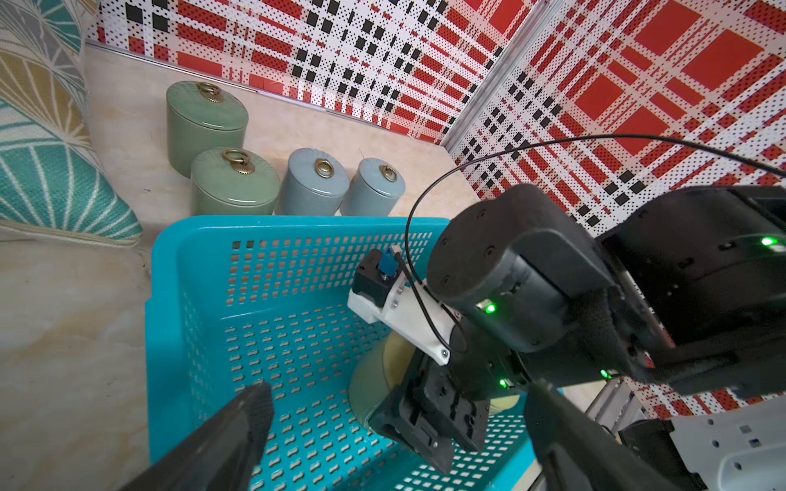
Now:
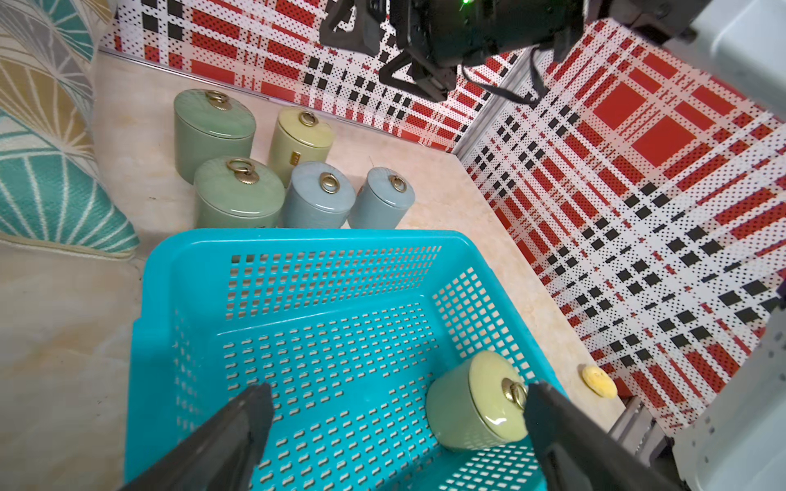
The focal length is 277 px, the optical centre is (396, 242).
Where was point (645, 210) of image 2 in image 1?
[623, 197]
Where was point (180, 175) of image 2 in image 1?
[173, 167]
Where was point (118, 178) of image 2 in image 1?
[111, 170]
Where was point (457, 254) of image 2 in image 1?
hidden
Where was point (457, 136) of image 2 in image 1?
[445, 128]
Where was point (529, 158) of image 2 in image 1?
[515, 149]
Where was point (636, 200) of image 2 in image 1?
[615, 187]
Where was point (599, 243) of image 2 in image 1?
[582, 229]
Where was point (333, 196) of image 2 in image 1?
[328, 181]
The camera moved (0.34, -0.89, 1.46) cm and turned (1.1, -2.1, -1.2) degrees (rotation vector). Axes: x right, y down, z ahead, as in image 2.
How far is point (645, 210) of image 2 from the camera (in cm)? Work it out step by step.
Same point in image 1: (623, 197)
Lens distortion: small
With the camera's turn undone = (623, 197) rotated by (-1.1, 2.1, 1.2) degrees = (641, 206)
Shift in x = 641 - 645 = -4 px, too small to triangulate
Depth by eye: about 58.0 cm
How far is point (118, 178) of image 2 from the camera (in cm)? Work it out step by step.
Same point in image 1: (111, 170)
Lens distortion: small
With the camera's turn undone = (111, 170) rotated by (-1.1, 2.1, 1.2) degrees = (134, 172)
Shift in x = 134 - 118 = 16 px
Pixels from centre = 134 - 396 = -262 px
Depth = (focal length * move right - pixels from centre * move ahead) / shift = (277 * 0.34 - (-262) * 1.46) / 16 = (94.18 - (-382.52)) / 16 = 476.7 / 16 = 29.8 cm
